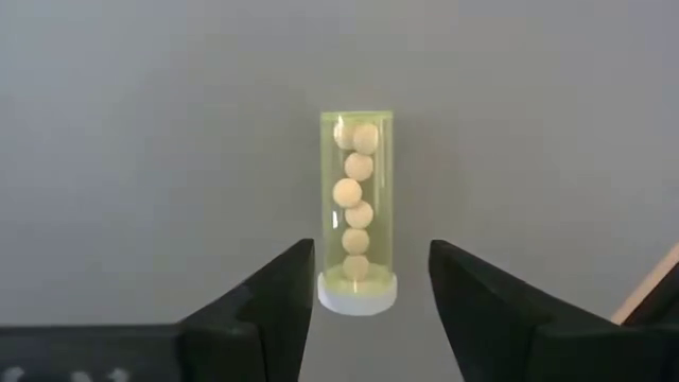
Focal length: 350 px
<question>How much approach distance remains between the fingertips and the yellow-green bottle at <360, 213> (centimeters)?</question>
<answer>0.9</answer>
